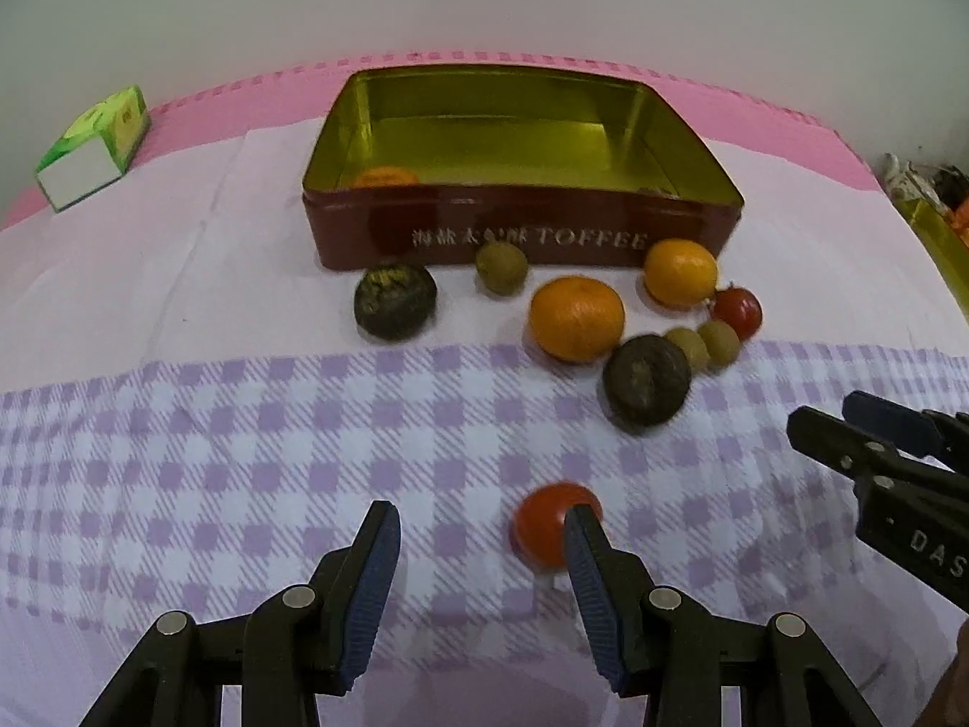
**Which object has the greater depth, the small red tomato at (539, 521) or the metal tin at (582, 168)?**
metal tin

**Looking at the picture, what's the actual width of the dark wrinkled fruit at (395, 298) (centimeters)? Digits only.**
3.6

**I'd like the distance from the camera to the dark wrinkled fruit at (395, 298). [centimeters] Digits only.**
18.4

